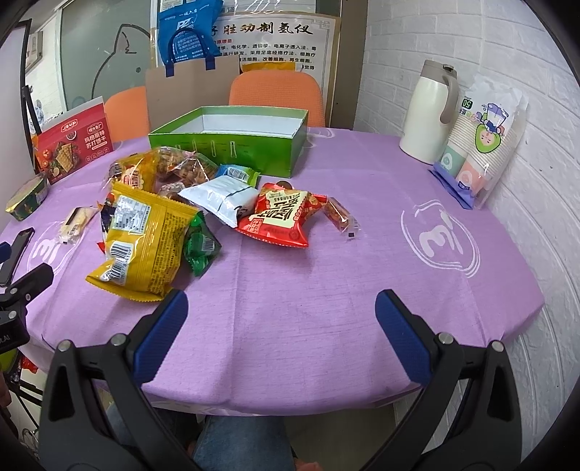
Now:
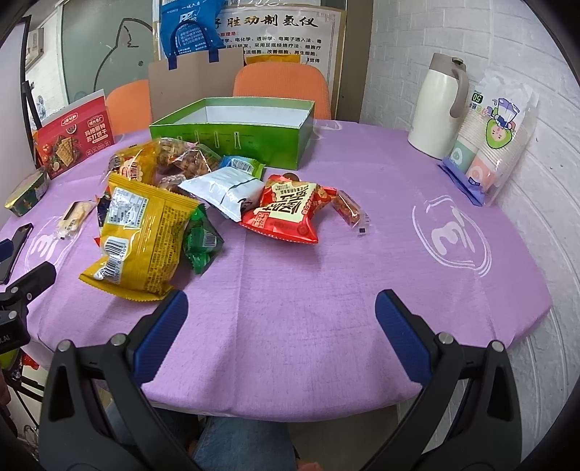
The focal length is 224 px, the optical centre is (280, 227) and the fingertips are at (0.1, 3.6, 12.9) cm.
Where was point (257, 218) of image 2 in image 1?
[252, 224]
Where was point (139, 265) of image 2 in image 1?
[143, 268]
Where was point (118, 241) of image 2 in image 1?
[123, 246]
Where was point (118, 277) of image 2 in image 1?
[123, 279]
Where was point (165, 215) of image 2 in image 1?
[167, 221]
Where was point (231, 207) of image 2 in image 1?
[228, 214]
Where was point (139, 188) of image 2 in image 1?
[142, 196]
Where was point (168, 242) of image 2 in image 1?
[169, 246]
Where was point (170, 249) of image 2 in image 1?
[171, 253]
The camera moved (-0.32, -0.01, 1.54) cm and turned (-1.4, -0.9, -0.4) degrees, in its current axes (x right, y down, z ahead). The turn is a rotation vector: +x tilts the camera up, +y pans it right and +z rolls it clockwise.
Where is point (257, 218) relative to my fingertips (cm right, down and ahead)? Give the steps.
Same point in image 1: (252, 224)
Lens distortion: small
Corrected for the turn = (252, 224) rotated by (1.4, 0.9, 0.4) degrees = (256, 218)
Shift in x = 256 - 257 = -1 px, too small to triangulate
Estimated depth ≈ 21.6 cm
Right of the camera = (x - centre x) × depth / focal length = (257 - 280) × 21.6 / 224 = -2.2 cm
Down from the camera = (y - centre y) × depth / focal length = (218 - 227) × 21.6 / 224 = -0.9 cm
From the fingertips = (right, down, depth) - fingertips = (-2.2, -0.9, 21.6) - (0.1, 3.6, 12.9) = (-2.3, -4.5, 8.7) cm
Is that point where the fingertips would close? no
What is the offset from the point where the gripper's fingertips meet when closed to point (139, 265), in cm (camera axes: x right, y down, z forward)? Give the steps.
Same point in image 1: (143, 268)
Lens distortion: too large to triangulate
Estimated depth ≈ 14.5 cm
Right of the camera ≈ -10.8 cm
Down from the camera ≈ 2.9 cm
From the fingertips = (right, down, depth) - fingertips = (-10.8, 2.9, 14.5) - (0.1, 3.6, 12.9) = (-10.9, -0.7, 1.6) cm
Is that point where the fingertips would close? no
